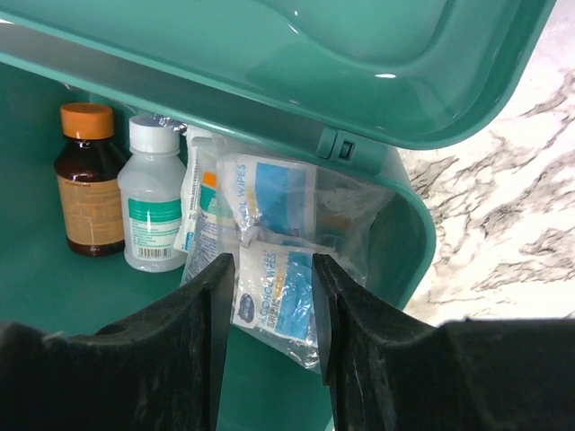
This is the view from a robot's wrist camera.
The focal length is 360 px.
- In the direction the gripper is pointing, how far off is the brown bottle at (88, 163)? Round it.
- 3 in
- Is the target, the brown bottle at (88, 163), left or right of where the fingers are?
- left
